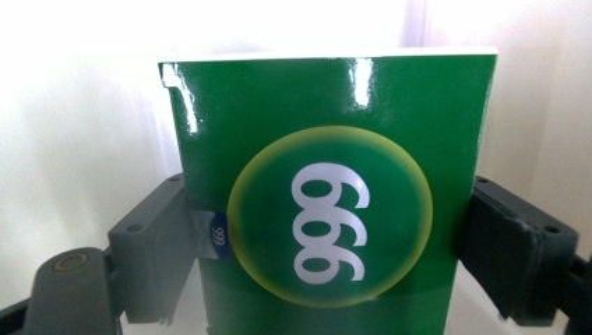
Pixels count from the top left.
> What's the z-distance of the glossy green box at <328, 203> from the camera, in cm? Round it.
8 centimetres
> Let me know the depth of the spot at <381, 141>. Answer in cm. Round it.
7 centimetres
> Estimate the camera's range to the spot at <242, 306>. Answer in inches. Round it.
3 inches
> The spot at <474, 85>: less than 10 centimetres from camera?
yes
